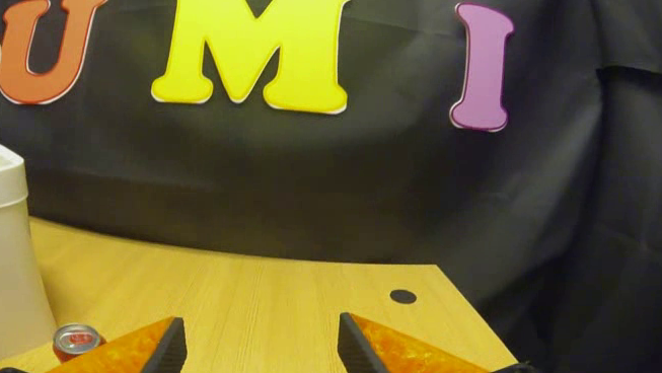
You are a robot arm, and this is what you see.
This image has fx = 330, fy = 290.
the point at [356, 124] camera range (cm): 57.6
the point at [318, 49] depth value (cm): 52.9
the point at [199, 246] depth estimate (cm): 62.9
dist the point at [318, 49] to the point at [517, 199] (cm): 57.5
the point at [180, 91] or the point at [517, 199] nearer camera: point at [180, 91]
